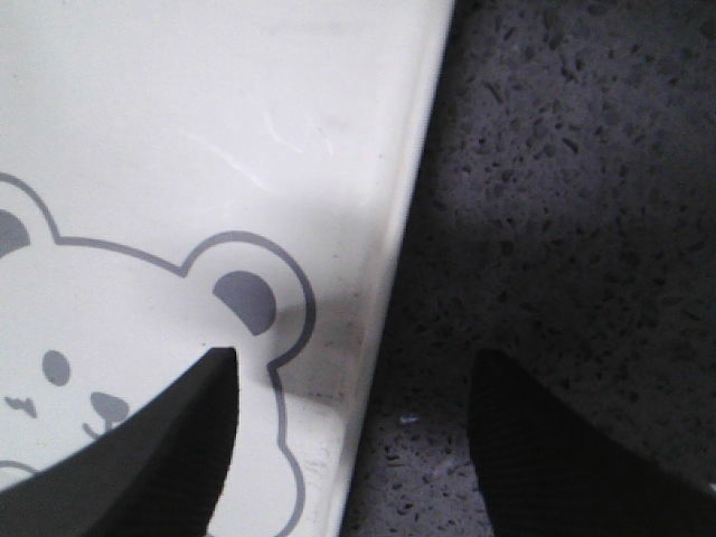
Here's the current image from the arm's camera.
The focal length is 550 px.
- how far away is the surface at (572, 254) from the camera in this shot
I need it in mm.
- 115 mm
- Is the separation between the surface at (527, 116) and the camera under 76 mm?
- no
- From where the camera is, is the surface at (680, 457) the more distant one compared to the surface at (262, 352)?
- no
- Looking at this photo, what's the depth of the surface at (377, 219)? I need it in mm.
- 125 mm
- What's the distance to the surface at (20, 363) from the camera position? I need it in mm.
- 165 mm
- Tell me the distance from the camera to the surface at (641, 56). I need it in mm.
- 103 mm
